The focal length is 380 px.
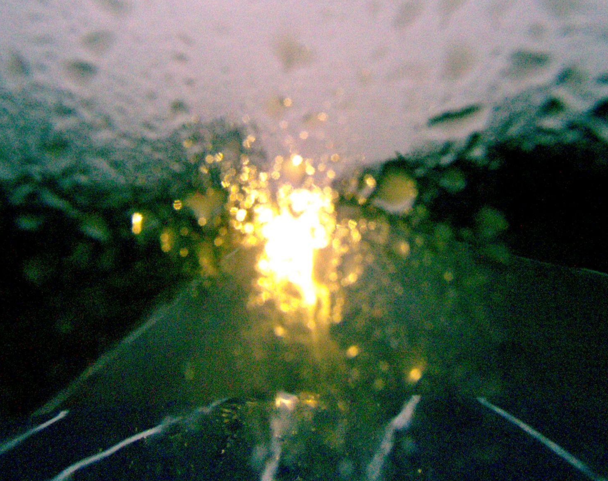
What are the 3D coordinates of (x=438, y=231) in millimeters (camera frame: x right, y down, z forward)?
(7060, -509, 20211)

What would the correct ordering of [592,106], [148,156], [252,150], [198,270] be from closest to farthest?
[198,270] → [592,106] → [148,156] → [252,150]

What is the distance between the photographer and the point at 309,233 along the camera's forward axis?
19.4 metres

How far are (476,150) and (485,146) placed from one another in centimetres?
82

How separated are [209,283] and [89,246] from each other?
5.77m

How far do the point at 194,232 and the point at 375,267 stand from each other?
63.6ft

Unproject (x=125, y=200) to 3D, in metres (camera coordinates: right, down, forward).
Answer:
(-21.68, -4.80, 44.68)

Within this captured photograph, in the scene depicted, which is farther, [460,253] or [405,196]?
[405,196]

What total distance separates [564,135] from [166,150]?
49620 mm

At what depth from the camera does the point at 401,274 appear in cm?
873

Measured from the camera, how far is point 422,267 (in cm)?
965

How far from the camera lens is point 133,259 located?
13.7 meters

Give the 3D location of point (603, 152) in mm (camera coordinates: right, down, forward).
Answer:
(10988, -3251, 14036)

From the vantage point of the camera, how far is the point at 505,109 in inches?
887

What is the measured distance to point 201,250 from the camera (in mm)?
13949

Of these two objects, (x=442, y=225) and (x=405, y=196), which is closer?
(x=442, y=225)

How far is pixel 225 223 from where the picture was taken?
34077mm

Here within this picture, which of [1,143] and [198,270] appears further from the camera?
[1,143]

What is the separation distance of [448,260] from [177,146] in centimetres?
5529

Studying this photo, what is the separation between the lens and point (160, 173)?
59.9 metres

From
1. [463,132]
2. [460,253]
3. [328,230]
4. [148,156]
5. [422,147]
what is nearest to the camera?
[460,253]

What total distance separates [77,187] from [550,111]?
45.4 meters

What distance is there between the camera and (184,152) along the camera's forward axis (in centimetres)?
6242
